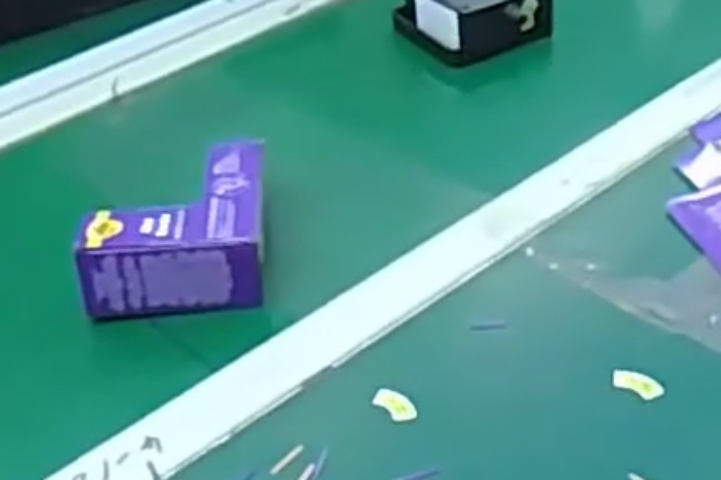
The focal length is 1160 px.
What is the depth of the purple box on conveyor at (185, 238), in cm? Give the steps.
Edges: (76, 234), (264, 234)
Actual size: about 10.7 cm
Size in pixels = 264 - 76 = 188 px
Distance = focal length * actual size / size in pixels = 1160 * 10.7 / 188 = 66.0 cm
